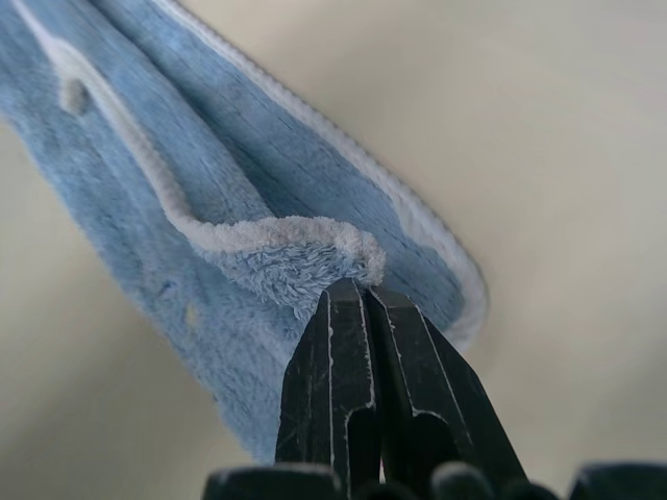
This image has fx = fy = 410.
What distance is the surface at x=145, y=167 from the camera at (centimeters)? -> Around 15.3 cm.
Camera distance of the surface at x=311, y=378 (centimeters)? -> Around 6.3 cm.
What depth does the camera see the surface at x=214, y=59 at (centimeters)? -> Around 19.7 cm.
What's the camera depth reading for the surface at x=400, y=221 (centimeters)? -> Around 15.1 cm.
